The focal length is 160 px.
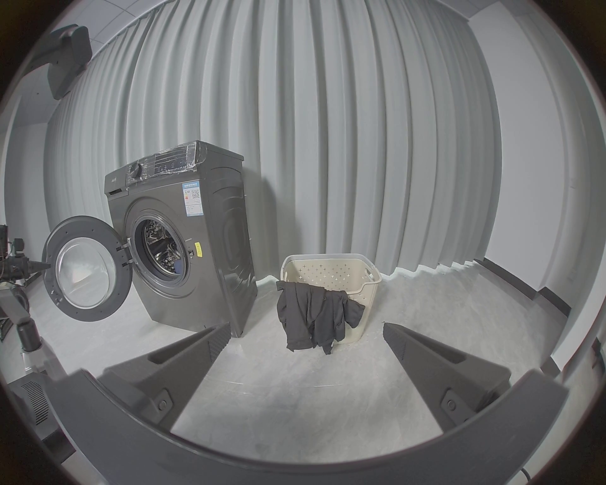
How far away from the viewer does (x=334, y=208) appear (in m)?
1.04

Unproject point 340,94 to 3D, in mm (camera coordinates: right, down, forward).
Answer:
(217, -873, 754)

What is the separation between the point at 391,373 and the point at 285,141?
1.29m

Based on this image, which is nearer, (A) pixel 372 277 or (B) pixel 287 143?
(A) pixel 372 277

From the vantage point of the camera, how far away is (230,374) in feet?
1.72

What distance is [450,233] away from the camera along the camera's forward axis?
3.584 feet

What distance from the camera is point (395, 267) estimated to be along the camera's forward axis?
1196mm

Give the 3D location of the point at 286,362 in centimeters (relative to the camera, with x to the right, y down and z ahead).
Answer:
(-7.5, 51.3, 60.1)

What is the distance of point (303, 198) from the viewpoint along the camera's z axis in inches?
40.53

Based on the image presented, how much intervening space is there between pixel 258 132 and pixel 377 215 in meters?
0.94

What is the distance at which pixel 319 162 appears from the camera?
89.8cm

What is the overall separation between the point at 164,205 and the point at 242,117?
695 mm

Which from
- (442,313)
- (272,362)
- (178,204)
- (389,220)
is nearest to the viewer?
(178,204)

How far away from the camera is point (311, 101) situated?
2.542 feet

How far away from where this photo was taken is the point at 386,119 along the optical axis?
836mm

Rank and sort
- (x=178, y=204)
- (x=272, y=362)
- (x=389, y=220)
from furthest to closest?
(x=389, y=220)
(x=272, y=362)
(x=178, y=204)

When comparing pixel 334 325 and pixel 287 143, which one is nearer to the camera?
pixel 334 325

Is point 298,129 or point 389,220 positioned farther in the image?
point 389,220

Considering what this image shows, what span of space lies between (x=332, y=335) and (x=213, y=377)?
0.53 metres

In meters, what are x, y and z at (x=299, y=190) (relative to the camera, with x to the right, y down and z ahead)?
(-0.028, -0.335, 1.029)

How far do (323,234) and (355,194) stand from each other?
34.1 centimetres

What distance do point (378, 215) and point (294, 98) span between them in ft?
3.08

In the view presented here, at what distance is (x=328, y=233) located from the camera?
1.12 meters
